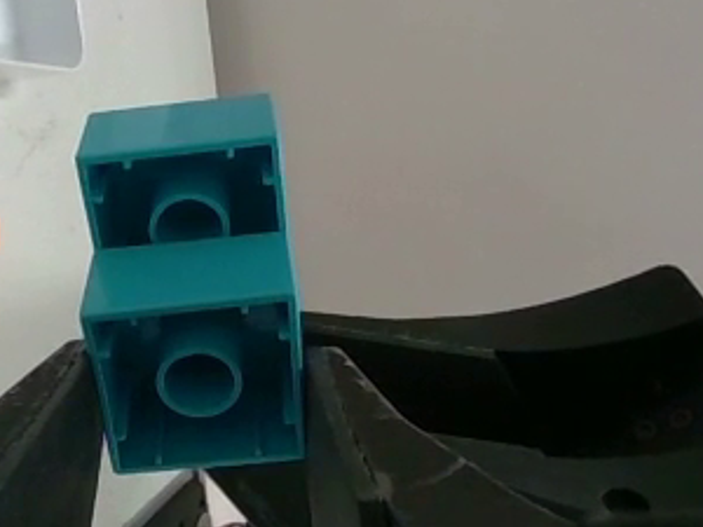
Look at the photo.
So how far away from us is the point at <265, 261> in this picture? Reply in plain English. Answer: The point at <265, 261> sits about 140 millimetres away.
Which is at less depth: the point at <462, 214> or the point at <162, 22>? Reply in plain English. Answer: I'd say the point at <162, 22>.
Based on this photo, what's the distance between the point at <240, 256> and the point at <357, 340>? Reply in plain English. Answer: About 59 millimetres apart.
